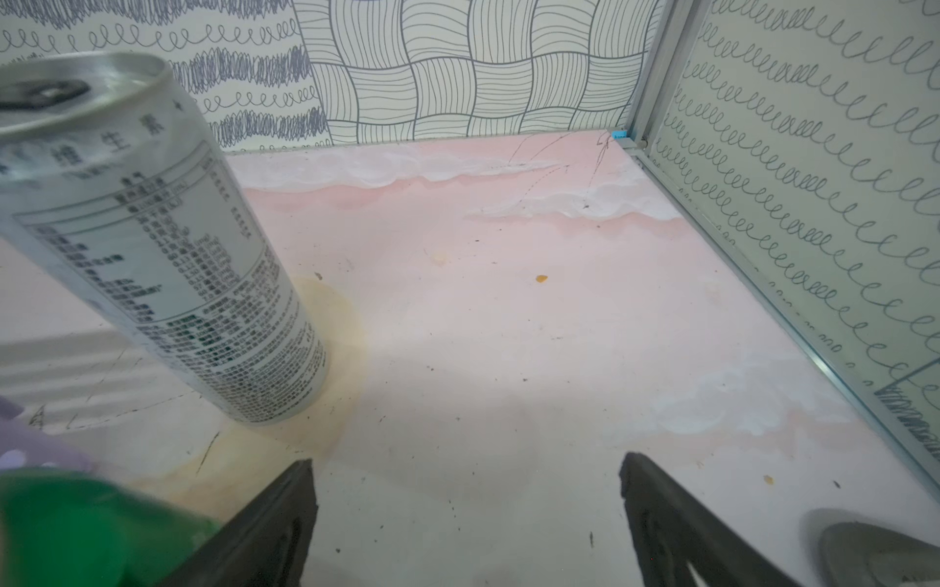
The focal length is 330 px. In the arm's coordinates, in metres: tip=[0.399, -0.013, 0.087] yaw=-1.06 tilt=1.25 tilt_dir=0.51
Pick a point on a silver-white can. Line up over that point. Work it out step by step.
Silver-white can: pixel (125, 209)
Going straight down, the gripper lands at: (465, 532)
Gap right in the image ≈ -0.089 m
Gap up in the image ≈ 0.041 m
Image right, in the arm's axes = (cos(yaw), sin(yaw)) = (cos(-1.06), sin(-1.06)) = (0.489, -0.872)
Image up, in the arm's axes = (-sin(yaw), cos(yaw)) = (0.872, 0.489)
Move = gap right × image right + gap up × image up = -0.089 × (0.489, -0.872) + 0.041 × (0.872, 0.489) = (-0.008, 0.098) m
Goal = tip + move = (0.399, -0.013) + (-0.008, 0.098) = (0.391, 0.085) m
Distance to move = √((-0.008)² + 0.098²) = 0.098 m
Lined up to begin with (within 0.02 m)? 0.098 ≥ 0.02, so no
